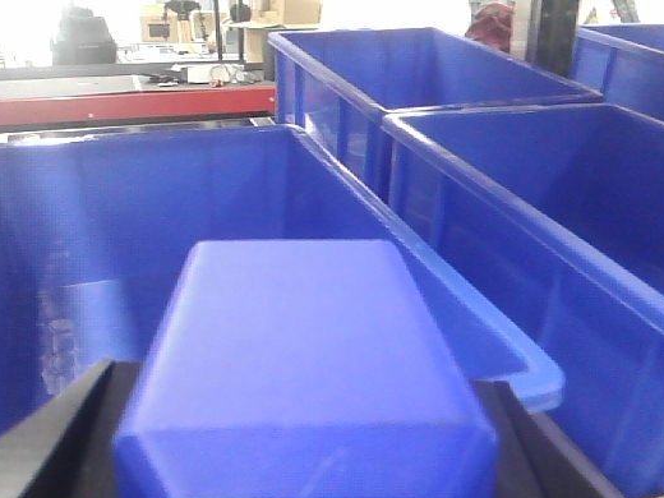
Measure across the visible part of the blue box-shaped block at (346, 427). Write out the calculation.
Physical size ≈ 4.2 cm
Edge pixels: (120, 427), (489, 427)
Size in pixels = 489 - 120 = 369 px
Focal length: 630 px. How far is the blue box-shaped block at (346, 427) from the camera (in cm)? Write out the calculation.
Depth = focal length * physical size / size in pixels = 630 * 4.2 / 369 = 7.2 cm
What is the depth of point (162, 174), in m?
0.701
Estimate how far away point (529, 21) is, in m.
1.156
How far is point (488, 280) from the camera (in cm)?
60.5
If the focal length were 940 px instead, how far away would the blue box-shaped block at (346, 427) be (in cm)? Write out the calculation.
Depth = focal length * physical size / size in pixels = 940 * 4.2 / 369 = 10.7 cm
